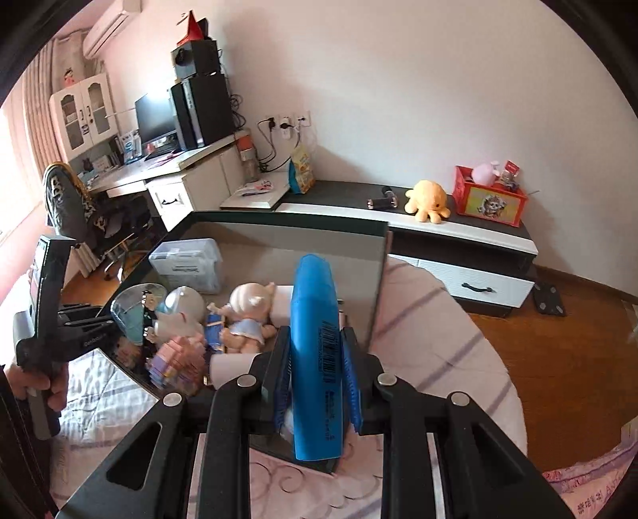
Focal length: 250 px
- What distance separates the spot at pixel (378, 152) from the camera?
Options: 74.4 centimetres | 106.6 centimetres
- 106.6 centimetres
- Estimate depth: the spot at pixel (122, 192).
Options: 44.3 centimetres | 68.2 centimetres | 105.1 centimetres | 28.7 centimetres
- 105.1 centimetres
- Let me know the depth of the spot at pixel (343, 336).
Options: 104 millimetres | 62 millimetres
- 104 millimetres
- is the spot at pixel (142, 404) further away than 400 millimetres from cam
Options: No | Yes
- No
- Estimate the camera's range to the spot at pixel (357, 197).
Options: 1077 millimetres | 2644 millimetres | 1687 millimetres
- 1077 millimetres
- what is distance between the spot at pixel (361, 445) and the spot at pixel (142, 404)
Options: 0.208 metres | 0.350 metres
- 0.208 metres
